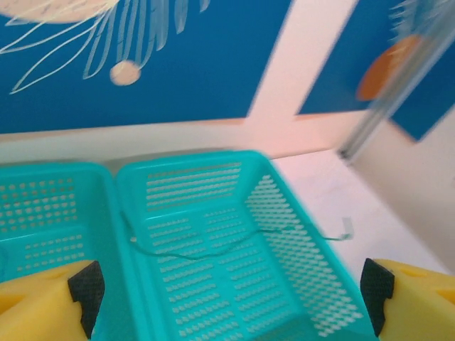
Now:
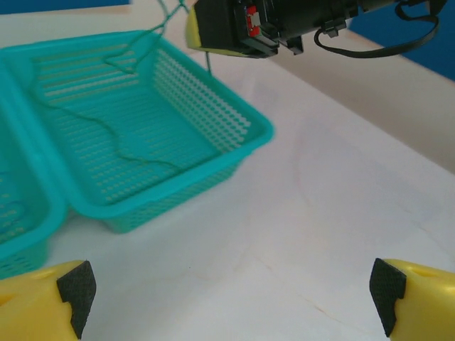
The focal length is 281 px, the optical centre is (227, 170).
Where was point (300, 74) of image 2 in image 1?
[384, 197]
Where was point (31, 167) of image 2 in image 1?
out of view
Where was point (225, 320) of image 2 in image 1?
out of view
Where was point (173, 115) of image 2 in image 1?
[261, 245]
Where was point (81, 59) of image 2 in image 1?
[189, 175]
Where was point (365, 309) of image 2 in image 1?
out of view
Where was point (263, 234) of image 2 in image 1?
out of view
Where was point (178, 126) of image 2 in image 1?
[265, 262]
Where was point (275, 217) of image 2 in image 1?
out of view
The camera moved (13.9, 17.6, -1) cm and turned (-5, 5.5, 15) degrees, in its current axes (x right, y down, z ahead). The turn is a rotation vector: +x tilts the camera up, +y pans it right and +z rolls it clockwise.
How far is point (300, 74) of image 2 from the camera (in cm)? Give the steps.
Match in image 1: (384, 197)
Lens distortion: small
Without the rotation = (384, 197) rotated by (5, -5.5, -15) degrees = (349, 136)
Shift in y = 136 − 74 = 62 px
Pixels from centre = 136 − 170 = -34 px
Depth = (focal length × move down − pixels from centre × move ahead) / shift = (281 × 17.6 − (-34) × (-1)) / 62 = (4945.6 − 34) / 62 = 4911.6 / 62 = 79.2 cm
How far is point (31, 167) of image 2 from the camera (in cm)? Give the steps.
Match in image 1: out of view, so can't triangulate
Depth ≈ 27.5 cm
